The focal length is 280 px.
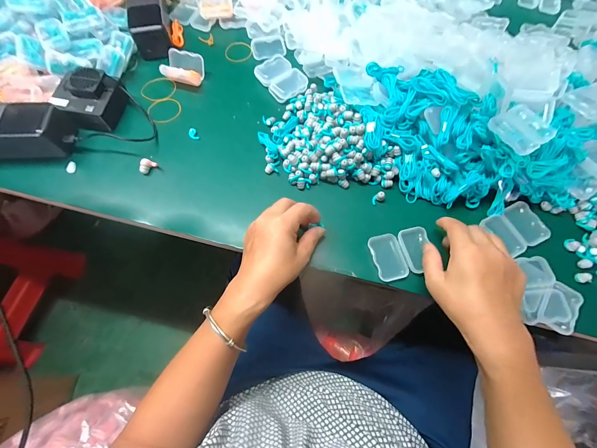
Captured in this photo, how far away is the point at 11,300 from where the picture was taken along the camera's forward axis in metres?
0.822

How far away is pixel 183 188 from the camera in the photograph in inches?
14.99

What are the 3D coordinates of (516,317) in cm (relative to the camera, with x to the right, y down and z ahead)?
(19.5, 8.4, 25.3)

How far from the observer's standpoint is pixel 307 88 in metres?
0.435

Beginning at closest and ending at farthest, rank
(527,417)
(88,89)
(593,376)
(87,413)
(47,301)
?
1. (527,417)
2. (88,89)
3. (87,413)
4. (593,376)
5. (47,301)

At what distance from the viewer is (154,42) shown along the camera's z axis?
1.423ft

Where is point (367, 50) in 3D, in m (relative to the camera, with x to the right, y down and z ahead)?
(0.101, -0.253, 0.410)

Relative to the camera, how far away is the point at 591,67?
1.372 ft

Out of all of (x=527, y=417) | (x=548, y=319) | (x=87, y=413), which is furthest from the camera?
(x=87, y=413)

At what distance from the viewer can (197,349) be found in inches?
11.09

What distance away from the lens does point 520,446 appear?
236 millimetres

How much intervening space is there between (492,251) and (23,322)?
1.195 meters

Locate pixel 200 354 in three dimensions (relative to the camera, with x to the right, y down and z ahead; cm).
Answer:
(-9.7, 12.9, 27.8)

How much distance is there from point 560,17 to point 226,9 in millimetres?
620

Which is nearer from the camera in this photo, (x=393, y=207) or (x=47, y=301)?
(x=393, y=207)

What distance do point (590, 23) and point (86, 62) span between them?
33.32 inches

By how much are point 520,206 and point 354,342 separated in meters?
0.361

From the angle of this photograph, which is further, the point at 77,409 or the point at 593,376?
the point at 593,376

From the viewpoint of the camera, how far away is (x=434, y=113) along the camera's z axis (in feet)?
1.152

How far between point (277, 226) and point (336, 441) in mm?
226

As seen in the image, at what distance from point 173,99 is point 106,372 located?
0.983 meters

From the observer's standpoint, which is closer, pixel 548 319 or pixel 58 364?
pixel 548 319

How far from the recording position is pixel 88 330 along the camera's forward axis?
963 mm
